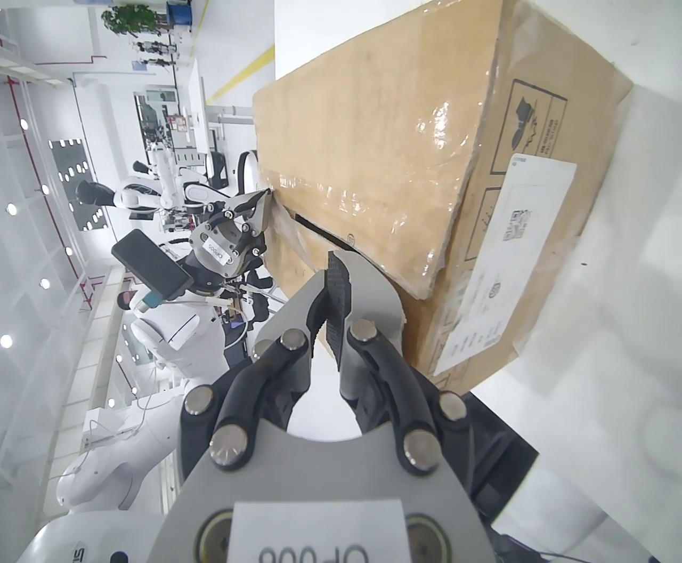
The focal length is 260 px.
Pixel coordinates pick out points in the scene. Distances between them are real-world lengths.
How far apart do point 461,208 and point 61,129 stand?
8.632 m

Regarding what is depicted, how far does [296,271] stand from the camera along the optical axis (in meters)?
0.275

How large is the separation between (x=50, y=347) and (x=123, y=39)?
20.929 ft

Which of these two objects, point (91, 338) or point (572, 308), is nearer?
point (572, 308)

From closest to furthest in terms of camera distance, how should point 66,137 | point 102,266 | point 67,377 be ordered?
point 67,377 → point 66,137 → point 102,266

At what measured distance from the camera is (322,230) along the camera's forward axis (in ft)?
0.661

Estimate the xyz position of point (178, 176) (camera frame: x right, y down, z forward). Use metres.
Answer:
(-1.193, -0.739, 1.986)

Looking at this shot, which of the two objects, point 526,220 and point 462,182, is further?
point 526,220

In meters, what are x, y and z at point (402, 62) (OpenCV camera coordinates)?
(0.031, -0.089, 0.104)

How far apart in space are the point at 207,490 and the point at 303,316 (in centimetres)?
5.7

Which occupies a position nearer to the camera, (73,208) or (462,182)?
(462,182)

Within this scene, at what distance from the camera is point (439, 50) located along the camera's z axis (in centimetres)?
8.8

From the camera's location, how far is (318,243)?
203 millimetres

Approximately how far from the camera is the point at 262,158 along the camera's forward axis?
0.316m

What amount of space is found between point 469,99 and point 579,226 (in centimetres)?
16.4

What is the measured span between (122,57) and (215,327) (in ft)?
25.863

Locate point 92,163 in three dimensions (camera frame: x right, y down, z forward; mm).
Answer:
(-5575, -2526, 5721)

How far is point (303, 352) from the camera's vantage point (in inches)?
3.18

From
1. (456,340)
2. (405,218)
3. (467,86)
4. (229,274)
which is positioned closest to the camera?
(467,86)

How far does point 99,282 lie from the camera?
643.2 cm

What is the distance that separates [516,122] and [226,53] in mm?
4365

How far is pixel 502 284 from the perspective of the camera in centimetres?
14.3

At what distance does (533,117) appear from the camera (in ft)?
0.309
